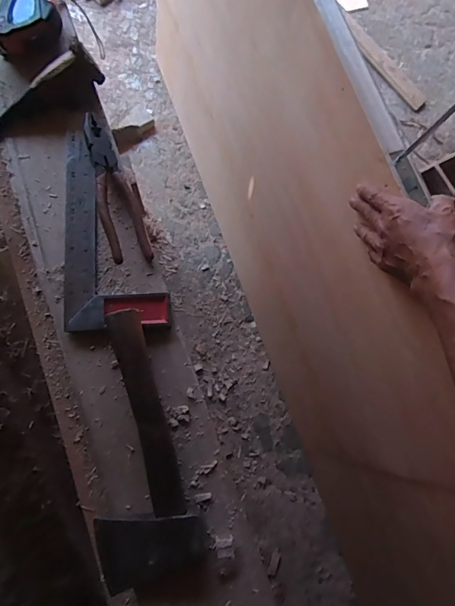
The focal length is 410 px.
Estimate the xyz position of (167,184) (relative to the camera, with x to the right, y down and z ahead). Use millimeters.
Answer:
(-184, -364, 1265)

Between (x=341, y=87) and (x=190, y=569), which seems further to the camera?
(x=341, y=87)

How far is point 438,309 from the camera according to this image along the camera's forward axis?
40.4cm

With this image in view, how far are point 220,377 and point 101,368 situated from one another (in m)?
0.71

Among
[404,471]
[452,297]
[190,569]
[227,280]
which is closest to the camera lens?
[452,297]

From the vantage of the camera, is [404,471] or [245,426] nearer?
[404,471]

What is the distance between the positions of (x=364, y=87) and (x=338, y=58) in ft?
0.18

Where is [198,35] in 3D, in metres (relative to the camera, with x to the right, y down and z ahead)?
(-0.065, -0.595, 0.914)

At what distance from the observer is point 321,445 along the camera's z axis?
3.332 feet

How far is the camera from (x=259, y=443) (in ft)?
3.72

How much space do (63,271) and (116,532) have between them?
29.7 centimetres

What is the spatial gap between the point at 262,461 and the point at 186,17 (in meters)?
1.12

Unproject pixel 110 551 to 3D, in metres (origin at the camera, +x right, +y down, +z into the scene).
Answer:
(-0.123, 0.262, 0.432)

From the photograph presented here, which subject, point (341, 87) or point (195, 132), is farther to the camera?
point (195, 132)

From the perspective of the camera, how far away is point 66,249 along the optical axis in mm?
497

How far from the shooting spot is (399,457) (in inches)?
25.86

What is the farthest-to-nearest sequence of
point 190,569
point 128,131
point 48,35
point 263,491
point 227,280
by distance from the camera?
point 227,280 > point 263,491 > point 128,131 > point 48,35 > point 190,569

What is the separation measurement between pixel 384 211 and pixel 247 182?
0.49 meters

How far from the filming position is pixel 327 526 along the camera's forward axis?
3.599 ft

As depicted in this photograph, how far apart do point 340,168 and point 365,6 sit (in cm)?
119.8

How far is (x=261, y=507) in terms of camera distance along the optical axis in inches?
42.89

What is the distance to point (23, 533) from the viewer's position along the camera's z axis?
760 mm

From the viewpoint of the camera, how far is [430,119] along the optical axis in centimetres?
133.8
